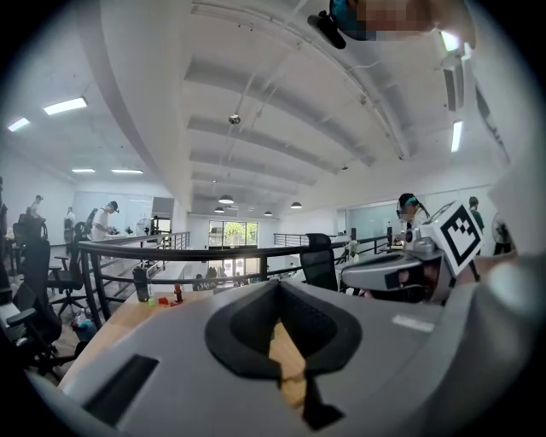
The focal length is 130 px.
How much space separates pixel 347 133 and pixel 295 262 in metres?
5.980

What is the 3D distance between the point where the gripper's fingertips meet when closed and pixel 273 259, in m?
7.025

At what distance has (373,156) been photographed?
11.640 feet

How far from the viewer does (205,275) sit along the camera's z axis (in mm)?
6696

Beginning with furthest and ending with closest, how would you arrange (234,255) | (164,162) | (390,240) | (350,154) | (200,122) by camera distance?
1. (350,154)
2. (390,240)
3. (200,122)
4. (164,162)
5. (234,255)

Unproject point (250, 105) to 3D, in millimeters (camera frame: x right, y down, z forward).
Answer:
(-517, -2392, 2220)

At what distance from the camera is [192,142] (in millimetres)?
3319

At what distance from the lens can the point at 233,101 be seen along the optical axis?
2.116 metres

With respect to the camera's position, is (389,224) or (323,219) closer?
(389,224)

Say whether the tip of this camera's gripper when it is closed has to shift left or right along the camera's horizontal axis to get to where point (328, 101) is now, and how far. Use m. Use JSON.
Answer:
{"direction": "right", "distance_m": 1.063}

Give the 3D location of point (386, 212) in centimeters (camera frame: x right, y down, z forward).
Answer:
(486.5, -21.4, 454.3)

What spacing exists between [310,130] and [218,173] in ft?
13.388

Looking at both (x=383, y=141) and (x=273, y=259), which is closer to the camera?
(x=383, y=141)

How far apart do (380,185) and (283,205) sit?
450.0cm

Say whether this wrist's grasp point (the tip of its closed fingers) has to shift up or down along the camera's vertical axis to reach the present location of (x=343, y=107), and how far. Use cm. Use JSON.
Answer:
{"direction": "up", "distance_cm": 233.3}

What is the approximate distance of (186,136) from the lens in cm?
288.6

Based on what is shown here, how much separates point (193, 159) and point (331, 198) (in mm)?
5589

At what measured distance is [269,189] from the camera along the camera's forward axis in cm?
621.9

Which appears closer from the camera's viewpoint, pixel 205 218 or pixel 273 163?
pixel 273 163

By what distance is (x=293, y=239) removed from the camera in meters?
6.299

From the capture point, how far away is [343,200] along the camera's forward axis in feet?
15.864

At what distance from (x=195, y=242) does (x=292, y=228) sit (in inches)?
197.62

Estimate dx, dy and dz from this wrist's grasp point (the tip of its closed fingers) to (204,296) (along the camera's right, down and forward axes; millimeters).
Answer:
(-445, 442, 558)

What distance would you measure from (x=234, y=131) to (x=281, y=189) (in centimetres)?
373.9

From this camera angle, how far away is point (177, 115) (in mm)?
1837

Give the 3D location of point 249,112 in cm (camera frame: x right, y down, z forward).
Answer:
(-56.8, -238.2, 242.0)

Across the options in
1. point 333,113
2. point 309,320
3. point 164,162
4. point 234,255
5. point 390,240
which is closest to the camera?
point 309,320
